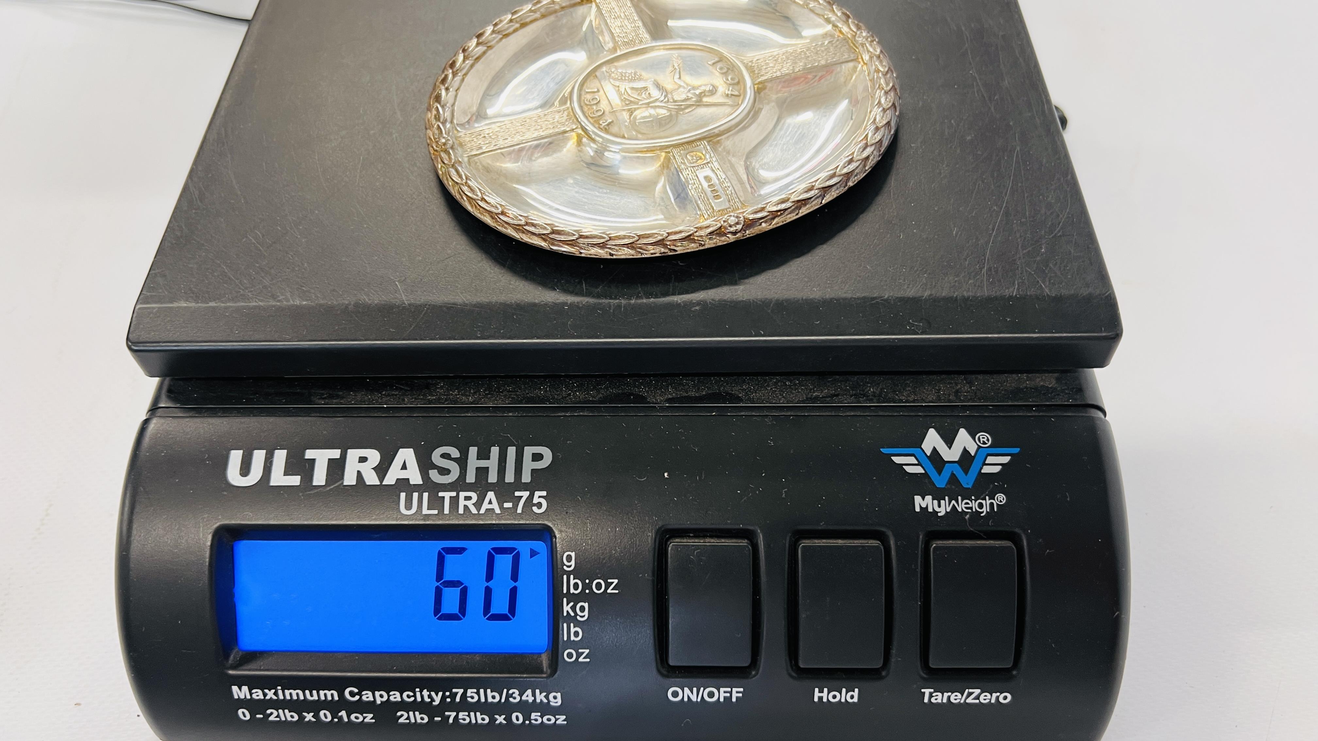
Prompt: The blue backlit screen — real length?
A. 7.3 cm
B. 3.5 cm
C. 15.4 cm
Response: A

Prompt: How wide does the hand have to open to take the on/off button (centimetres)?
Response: 1.9 cm

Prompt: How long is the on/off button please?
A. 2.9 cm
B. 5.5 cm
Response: A

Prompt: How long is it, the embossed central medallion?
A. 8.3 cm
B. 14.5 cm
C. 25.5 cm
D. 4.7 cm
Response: D

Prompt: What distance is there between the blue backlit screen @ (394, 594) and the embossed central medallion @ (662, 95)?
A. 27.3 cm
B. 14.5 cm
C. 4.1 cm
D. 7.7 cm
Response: B

